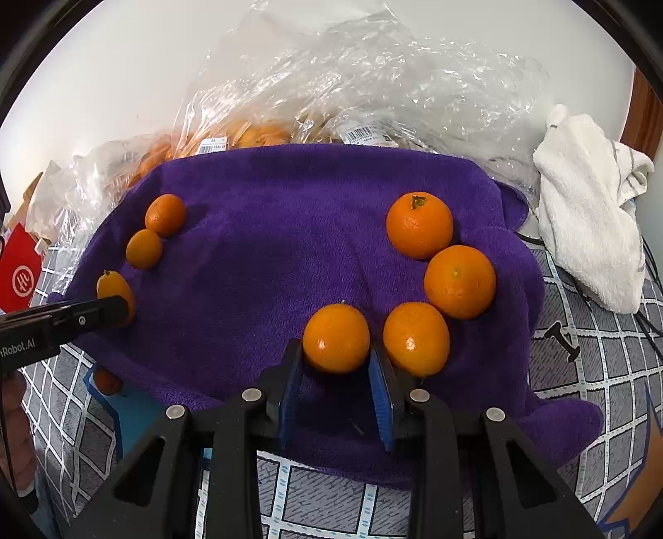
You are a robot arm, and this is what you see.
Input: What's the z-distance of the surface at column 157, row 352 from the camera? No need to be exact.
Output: 133 mm
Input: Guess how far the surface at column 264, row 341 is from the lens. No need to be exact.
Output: 135 mm
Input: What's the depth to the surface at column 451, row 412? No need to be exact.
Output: 66 mm
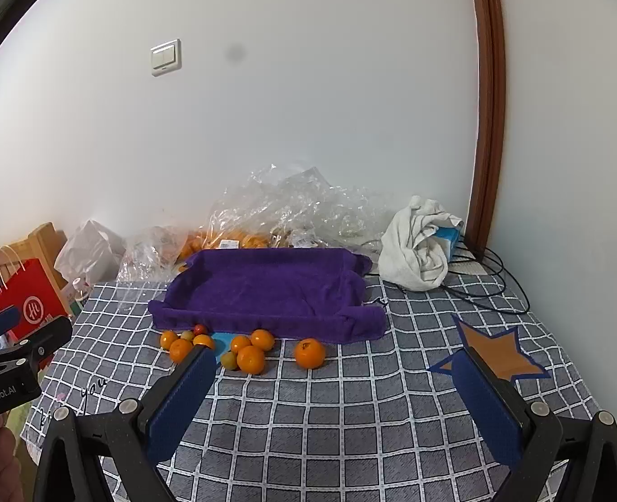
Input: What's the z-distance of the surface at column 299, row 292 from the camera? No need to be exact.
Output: 507 mm
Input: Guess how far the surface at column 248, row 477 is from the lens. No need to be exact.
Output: 227 mm
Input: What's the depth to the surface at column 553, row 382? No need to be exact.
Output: 259 mm
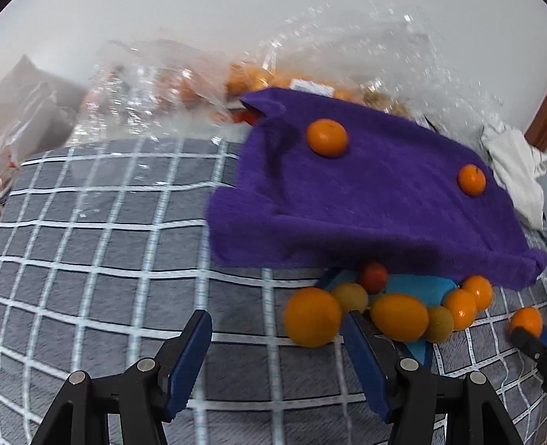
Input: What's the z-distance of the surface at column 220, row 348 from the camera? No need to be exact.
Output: 127 mm
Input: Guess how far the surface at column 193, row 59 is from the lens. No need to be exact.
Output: 263 mm
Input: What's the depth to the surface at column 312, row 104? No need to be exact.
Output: 273 mm
